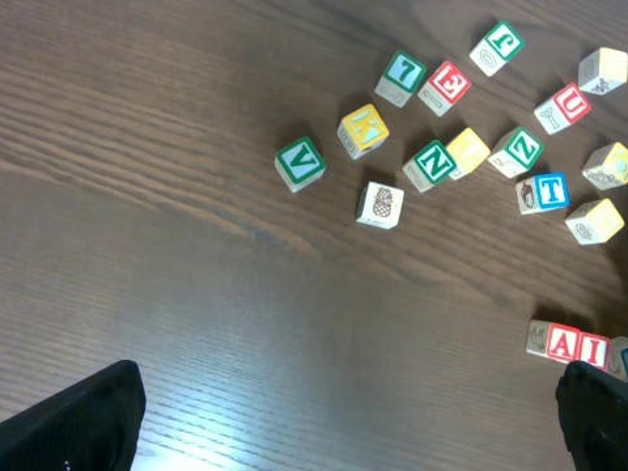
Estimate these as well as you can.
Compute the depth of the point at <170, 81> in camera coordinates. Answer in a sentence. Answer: Looking through the camera, the point at <170, 81> is about 14.4 inches away.
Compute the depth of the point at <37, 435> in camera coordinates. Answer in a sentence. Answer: Looking through the camera, the point at <37, 435> is about 2.8 inches away.
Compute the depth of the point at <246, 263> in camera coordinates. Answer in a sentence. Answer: Looking through the camera, the point at <246, 263> is about 14.0 inches away.
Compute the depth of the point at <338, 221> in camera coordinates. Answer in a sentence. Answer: Looking through the camera, the point at <338, 221> is about 14.4 inches away.
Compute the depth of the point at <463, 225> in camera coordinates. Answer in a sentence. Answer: Looking through the camera, the point at <463, 225> is about 14.9 inches away.
